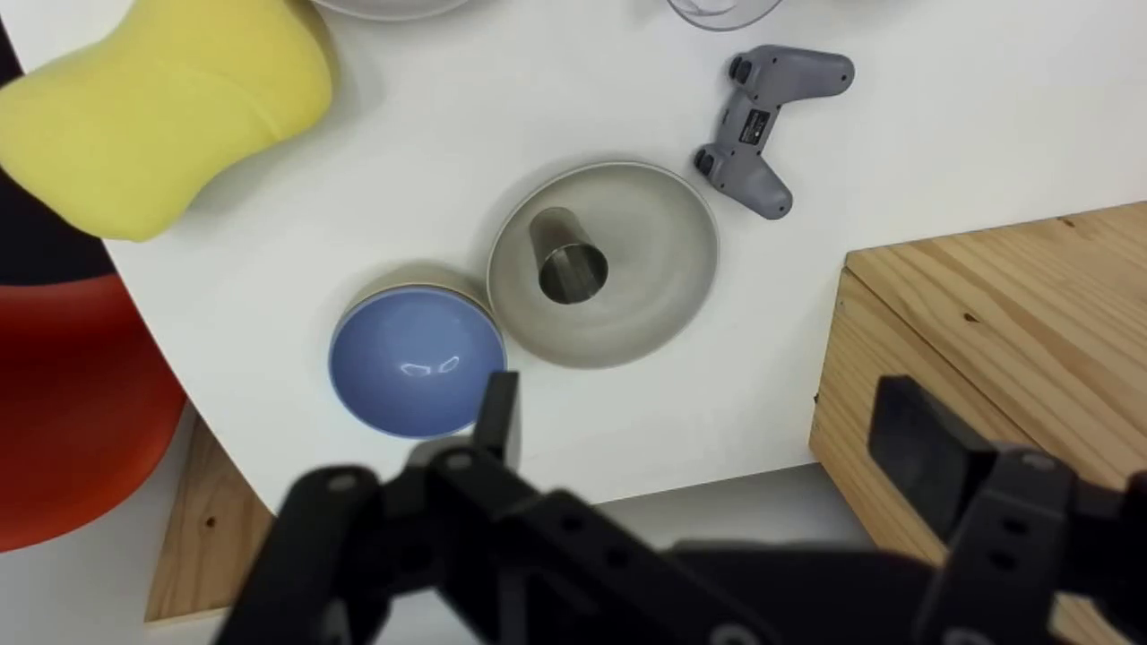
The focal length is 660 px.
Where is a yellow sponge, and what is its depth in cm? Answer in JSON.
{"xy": [169, 116], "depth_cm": 43.6}
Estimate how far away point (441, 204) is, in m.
0.590
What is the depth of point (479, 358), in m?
0.612
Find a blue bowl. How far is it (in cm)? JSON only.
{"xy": [417, 359], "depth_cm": 62.5}
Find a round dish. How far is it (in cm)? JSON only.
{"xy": [658, 270], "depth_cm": 66.0}
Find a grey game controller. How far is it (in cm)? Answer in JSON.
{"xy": [752, 144], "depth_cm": 57.8}
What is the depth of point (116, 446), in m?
0.716
